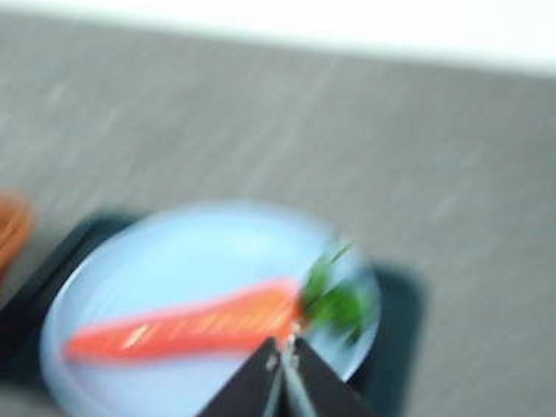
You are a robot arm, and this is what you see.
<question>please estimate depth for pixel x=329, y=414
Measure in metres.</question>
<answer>0.095 metres</answer>
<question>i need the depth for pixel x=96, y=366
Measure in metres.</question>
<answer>0.395 metres</answer>
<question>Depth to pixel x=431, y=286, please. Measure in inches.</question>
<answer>18.4 inches</answer>
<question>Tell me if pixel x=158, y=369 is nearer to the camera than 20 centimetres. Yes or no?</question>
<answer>No</answer>
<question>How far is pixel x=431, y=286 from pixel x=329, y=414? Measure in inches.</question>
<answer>15.2 inches</answer>
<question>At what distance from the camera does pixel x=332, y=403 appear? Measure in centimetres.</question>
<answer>9.9 centimetres</answer>
